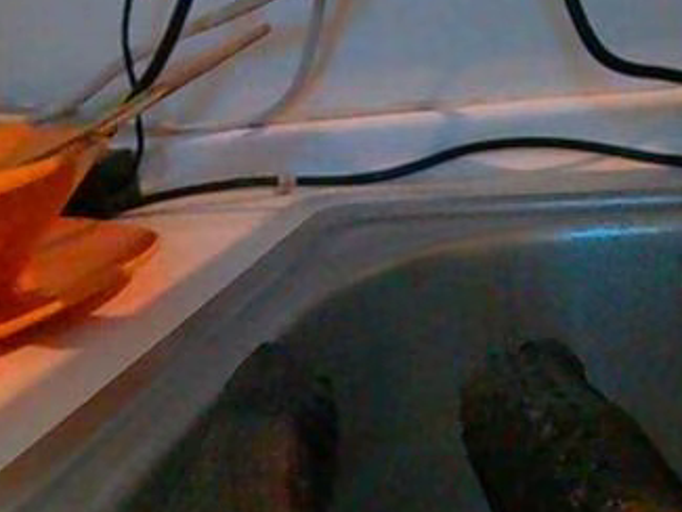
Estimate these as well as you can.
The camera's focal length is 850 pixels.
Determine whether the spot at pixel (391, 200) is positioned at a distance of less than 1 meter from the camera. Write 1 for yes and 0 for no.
1
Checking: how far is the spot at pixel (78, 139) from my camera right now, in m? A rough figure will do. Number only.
0.33
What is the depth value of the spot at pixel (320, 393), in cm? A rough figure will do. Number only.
9
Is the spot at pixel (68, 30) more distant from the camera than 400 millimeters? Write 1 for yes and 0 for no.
1
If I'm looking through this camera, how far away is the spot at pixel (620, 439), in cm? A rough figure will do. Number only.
7
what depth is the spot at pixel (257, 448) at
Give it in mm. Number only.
75
